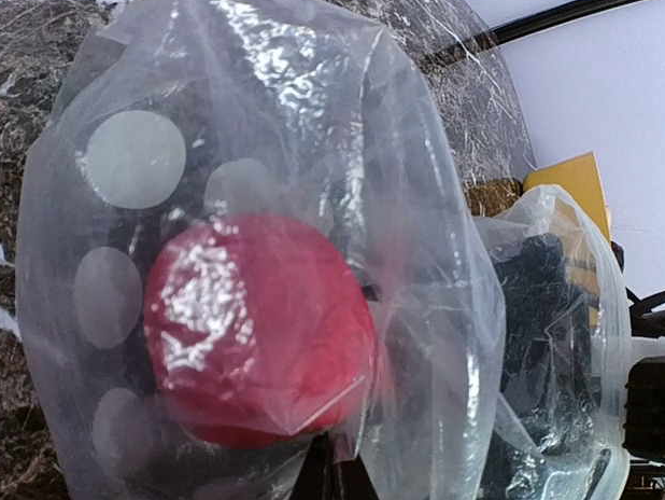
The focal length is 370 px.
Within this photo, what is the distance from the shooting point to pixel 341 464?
7.4 cm

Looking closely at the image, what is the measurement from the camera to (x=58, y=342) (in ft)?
0.29

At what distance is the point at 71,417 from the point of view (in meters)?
0.09

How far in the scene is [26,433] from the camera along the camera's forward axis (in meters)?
0.07

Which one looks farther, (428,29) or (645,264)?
(645,264)

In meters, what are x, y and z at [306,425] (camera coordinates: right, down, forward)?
(-0.006, 0.041, 0.080)

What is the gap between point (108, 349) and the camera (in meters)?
0.10

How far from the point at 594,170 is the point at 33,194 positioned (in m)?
0.55

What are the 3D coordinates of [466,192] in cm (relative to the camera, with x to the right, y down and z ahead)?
(12.2, -5.2, 31.8)

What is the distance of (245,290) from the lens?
0.285ft

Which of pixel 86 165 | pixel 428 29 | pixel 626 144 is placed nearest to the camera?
pixel 86 165

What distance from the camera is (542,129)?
0.66 m

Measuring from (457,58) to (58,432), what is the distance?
0.47 m

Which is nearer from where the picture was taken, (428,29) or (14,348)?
(14,348)

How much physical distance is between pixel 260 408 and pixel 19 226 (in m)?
0.09

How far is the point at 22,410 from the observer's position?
0.244 ft

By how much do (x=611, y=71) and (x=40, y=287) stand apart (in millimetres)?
878

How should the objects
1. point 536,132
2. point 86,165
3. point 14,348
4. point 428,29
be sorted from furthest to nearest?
point 536,132 > point 428,29 > point 86,165 > point 14,348

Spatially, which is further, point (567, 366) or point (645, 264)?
point (645, 264)

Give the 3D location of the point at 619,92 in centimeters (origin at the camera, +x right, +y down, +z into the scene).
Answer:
(57.6, -31.6, 53.8)

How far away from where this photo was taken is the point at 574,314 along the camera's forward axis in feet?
0.37

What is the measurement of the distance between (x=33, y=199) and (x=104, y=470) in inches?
3.46

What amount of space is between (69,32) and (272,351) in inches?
5.21
